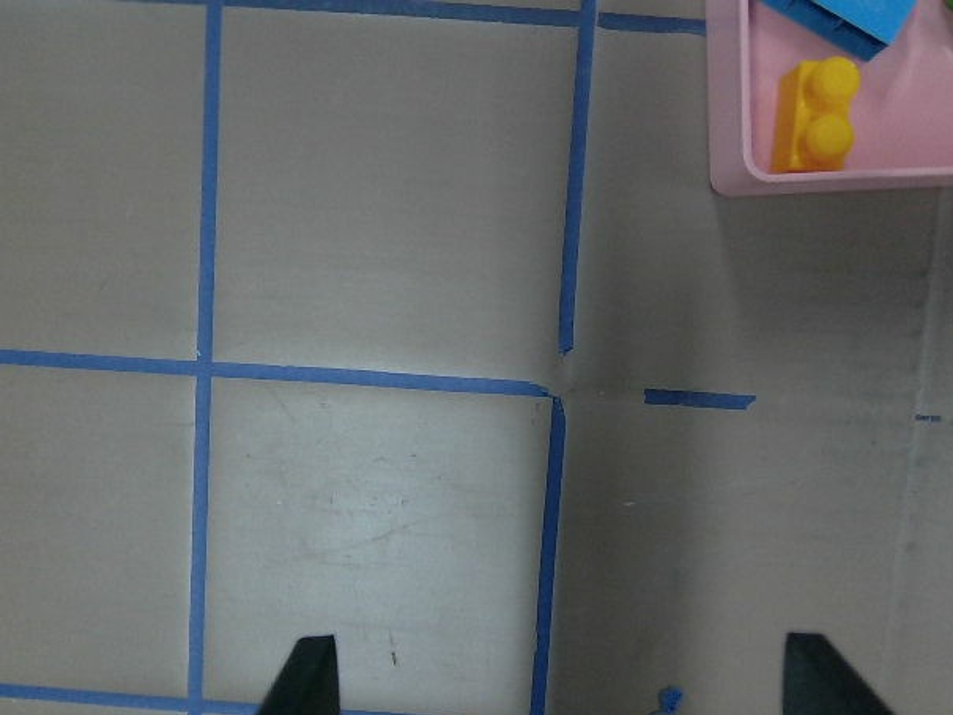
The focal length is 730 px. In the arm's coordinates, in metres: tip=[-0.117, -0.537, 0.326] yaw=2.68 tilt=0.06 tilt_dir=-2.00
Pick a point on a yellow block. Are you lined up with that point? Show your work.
Yellow block: at (813, 140)
Spot straight below the gripper: (532, 441)
Gap right in the picture ≈ 0.164 m
Gap up in the picture ≈ 0.179 m
Picture right, in the arm's axes = (cos(yaw), sin(yaw)) = (cos(2.68), sin(2.68)) = (-0.895, 0.445)
Picture up, in the arm's axes = (-sin(yaw), cos(yaw)) = (-0.445, -0.895)
Move = gap right × picture right + gap up × picture up = 0.164 × (-0.895, 0.445) + 0.179 × (-0.445, -0.895) = (-0.226, -0.087) m
New position = tip + move = (-0.117, -0.537) + (-0.226, -0.087) = (-0.343, -0.624) m
Distance to move = √((-0.226)² + (-0.087)²) = 0.242 m
Lined up (within 0.02 m)? 0.242 ≥ 0.02, so no
